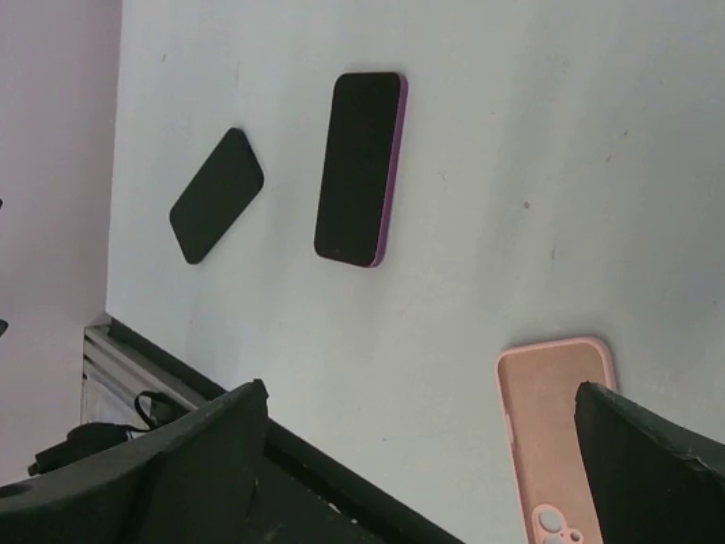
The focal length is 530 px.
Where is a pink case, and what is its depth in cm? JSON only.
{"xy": [559, 456], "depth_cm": 34.2}
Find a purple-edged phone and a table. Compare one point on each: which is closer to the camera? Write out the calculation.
Purple-edged phone: at (361, 169), depth: about 41.4 cm
Table: at (596, 204), depth: about 31.4 cm
Comparison: 31.4 < 41.4
Closer to the camera: table
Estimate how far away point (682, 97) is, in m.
0.281
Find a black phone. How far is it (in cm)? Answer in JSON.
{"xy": [216, 195], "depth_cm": 52.6}
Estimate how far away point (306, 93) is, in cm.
45.1
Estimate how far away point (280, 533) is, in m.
0.521
